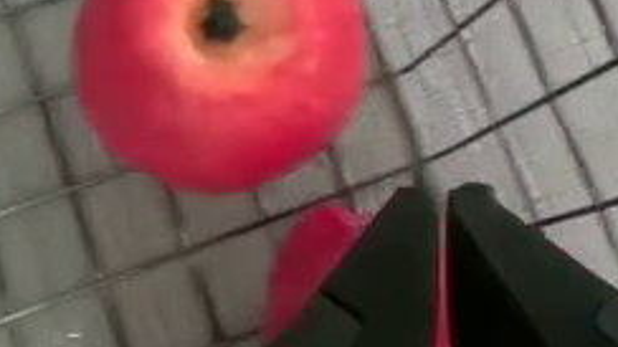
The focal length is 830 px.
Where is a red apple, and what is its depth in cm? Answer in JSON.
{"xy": [221, 21], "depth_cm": 18.3}
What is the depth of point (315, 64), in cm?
18.6
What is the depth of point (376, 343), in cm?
6.5
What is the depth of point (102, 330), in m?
0.23
